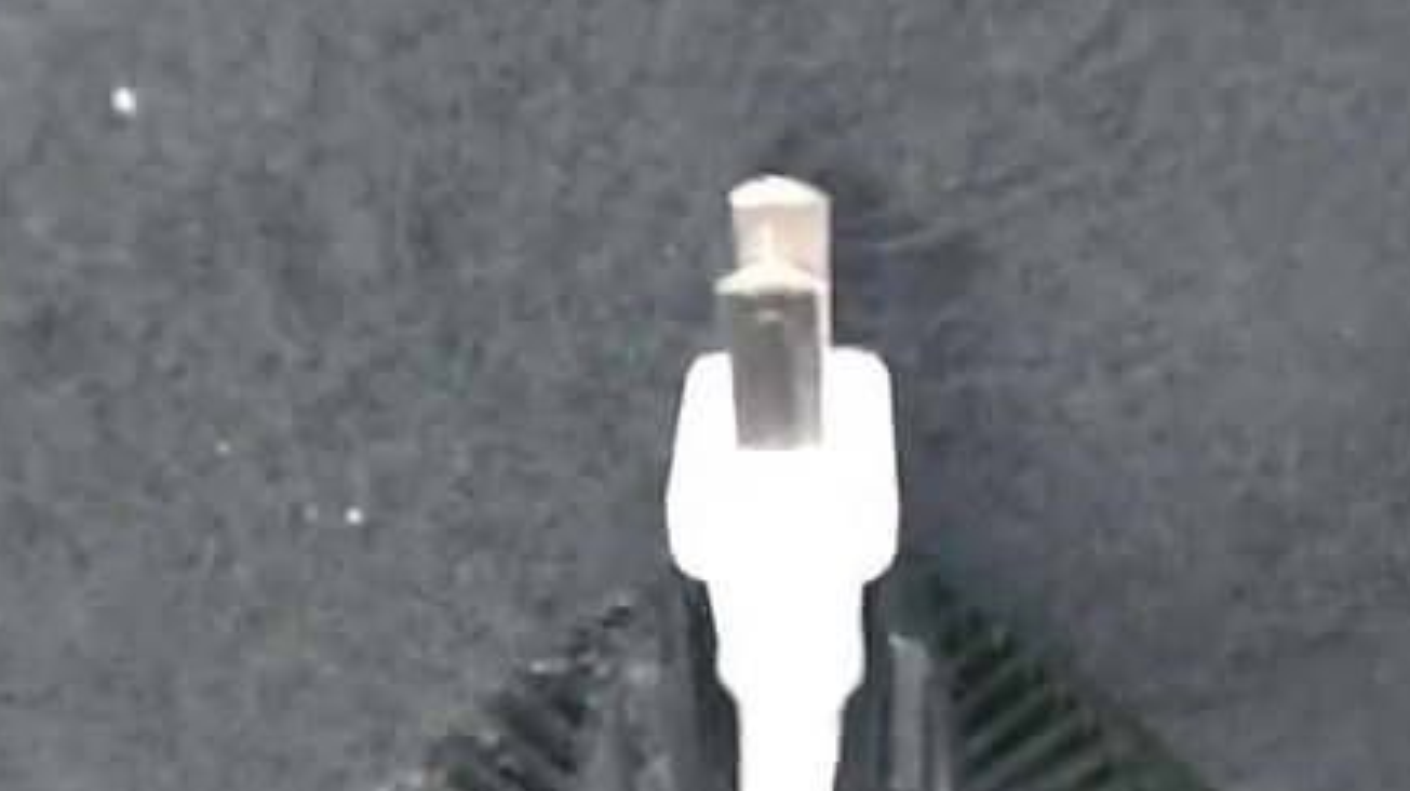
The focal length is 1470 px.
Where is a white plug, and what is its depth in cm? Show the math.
Pixel: (782, 500)
Edge pixels: (669, 518), (896, 518)
Span in pixels = 896 - 669 = 227 px
True span ≈ 1.6 cm
Depth = focal length × true span / span in pixels = 1470 × 1.6 / 227 = 10.4 cm
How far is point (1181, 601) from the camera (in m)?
0.117
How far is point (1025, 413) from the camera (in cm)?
11.0
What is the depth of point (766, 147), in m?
0.102
